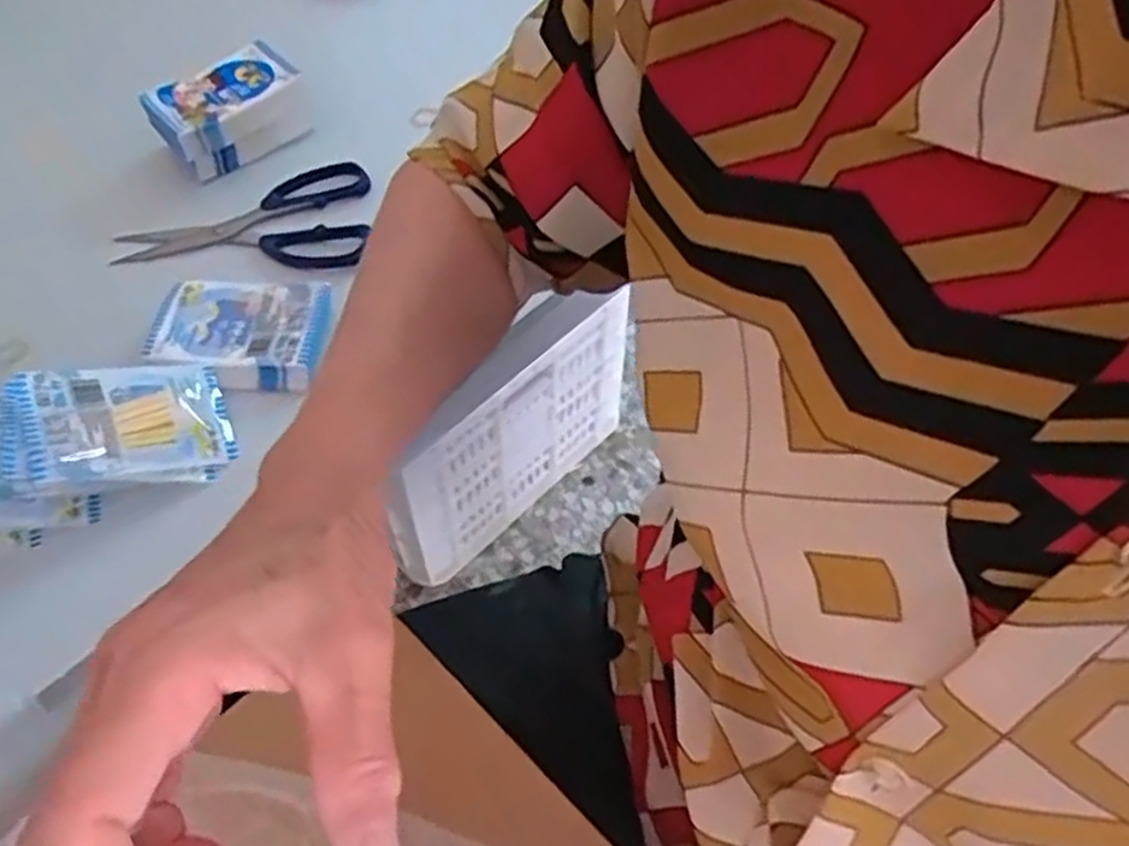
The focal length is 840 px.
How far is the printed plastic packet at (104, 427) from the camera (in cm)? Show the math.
Endpoints: (0, 421), (226, 412)
Actual span ≈ 12.5 cm
Span in the image = √((226 - 0)² + (421 - 412)²) = 226 px
Distance = focal length · actual span / span in the image = 840 · 12.5 / 226 = 46.5 cm
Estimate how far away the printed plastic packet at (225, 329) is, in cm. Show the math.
Endpoints: (147, 334), (328, 336)
Actual span ≈ 11.3 cm
Span in the image = √((328 - 147)² + (336 - 334)²) = 181 px
Distance = focal length · actual span / span in the image = 840 · 11.3 / 181 = 52.4 cm
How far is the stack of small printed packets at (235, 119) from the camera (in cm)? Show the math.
Endpoints: (162, 139), (300, 75)
Actual span ≈ 11.6 cm
Span in the image = √((300 - 162)² + (139 - 75)²) = 152 px
Distance = focal length · actual span / span in the image = 840 · 11.6 / 152 = 64.1 cm
